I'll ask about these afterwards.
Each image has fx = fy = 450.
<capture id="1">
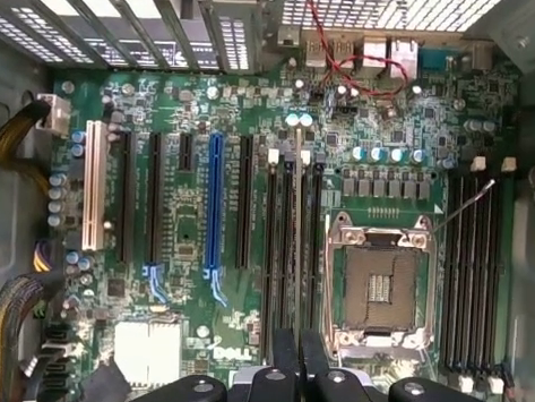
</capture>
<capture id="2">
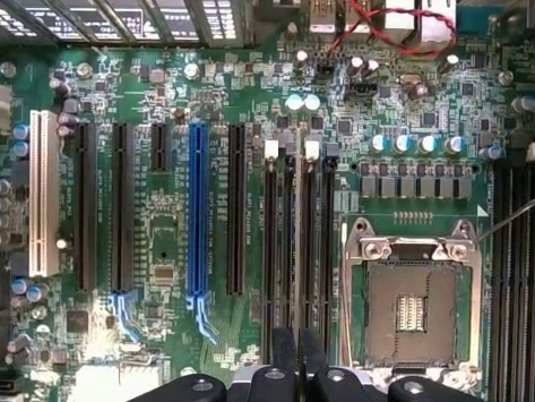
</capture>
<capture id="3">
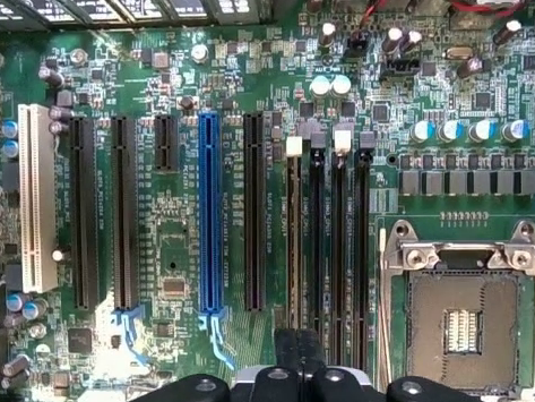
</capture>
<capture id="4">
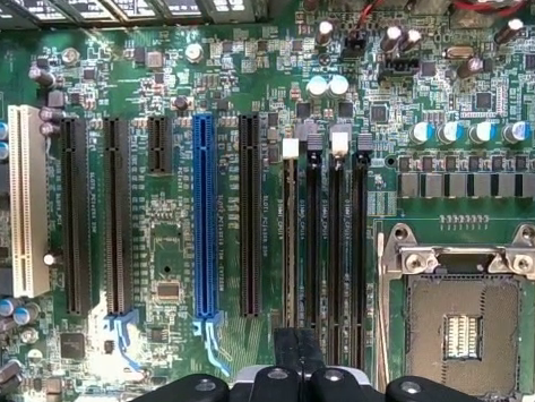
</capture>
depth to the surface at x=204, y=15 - 7.7 in
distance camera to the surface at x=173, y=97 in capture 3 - 8.2 in
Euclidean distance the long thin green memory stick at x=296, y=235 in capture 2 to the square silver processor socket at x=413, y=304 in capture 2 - 2.9 in
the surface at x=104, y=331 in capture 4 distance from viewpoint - 8.1 in
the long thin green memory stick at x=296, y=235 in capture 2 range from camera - 9.3 in
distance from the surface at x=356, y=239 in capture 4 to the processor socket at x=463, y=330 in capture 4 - 2.5 in
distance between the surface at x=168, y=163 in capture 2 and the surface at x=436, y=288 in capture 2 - 6.2 in
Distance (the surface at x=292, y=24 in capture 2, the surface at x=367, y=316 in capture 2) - 6.2 in
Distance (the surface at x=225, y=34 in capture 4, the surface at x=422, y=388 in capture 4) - 6.5 in
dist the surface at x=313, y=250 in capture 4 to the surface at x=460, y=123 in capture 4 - 3.3 in
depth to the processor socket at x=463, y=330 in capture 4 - 7.8 in
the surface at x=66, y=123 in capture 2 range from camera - 9.0 in
